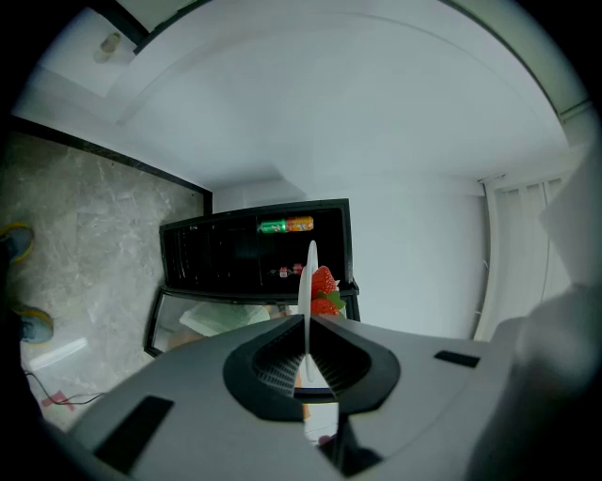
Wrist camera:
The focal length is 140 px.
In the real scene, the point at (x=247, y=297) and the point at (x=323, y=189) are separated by 74.8 centimeters, point to point.
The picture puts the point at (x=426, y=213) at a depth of 79.0 centimeters.
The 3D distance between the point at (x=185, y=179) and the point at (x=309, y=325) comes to 111.2 centimeters.
